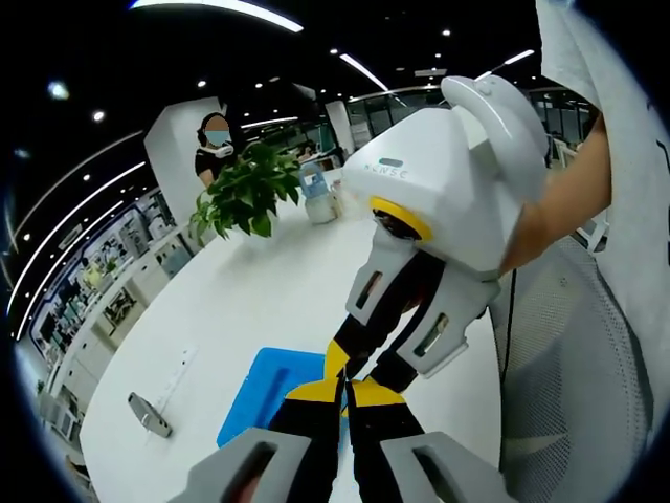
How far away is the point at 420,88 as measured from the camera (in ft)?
13.017

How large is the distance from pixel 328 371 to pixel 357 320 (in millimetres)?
45

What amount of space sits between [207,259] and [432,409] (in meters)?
0.965

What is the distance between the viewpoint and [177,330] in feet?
1.574

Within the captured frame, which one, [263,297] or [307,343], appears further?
[263,297]

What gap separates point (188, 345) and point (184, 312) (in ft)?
0.583

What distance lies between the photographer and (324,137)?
1715 millimetres

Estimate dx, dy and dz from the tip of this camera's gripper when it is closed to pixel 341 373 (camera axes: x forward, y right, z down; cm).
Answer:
(2.4, -0.7, 1.2)

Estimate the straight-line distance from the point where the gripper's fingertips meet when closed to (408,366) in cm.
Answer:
3.3

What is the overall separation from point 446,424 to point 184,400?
1.493ft

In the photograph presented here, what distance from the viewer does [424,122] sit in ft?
0.214

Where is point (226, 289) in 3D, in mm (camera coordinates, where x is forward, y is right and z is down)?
(573, -348, 56)

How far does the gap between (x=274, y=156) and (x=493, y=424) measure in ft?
2.511

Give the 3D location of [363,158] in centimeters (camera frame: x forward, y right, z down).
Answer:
(7.3, 0.6, -4.1)

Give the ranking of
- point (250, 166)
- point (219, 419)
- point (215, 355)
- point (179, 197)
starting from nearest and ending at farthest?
point (219, 419), point (215, 355), point (250, 166), point (179, 197)

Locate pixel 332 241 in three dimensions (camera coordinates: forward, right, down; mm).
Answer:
(618, -40, -81)

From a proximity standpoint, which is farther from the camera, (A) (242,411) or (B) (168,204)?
(B) (168,204)

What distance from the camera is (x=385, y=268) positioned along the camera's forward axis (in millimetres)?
136

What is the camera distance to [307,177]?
26.21 inches

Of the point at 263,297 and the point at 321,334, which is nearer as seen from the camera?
the point at 321,334

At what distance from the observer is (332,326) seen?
1.228 feet

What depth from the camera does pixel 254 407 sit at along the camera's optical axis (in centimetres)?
25.3

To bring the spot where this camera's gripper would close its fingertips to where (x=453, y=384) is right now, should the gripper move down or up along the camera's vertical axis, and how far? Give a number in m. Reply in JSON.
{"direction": "down", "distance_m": 0.087}

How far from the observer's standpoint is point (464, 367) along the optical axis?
247 millimetres

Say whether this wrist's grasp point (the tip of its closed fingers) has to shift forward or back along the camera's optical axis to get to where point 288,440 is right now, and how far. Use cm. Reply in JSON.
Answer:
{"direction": "back", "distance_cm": 6.6}

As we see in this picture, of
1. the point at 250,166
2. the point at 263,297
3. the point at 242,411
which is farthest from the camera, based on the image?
the point at 250,166

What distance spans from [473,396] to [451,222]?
260 mm
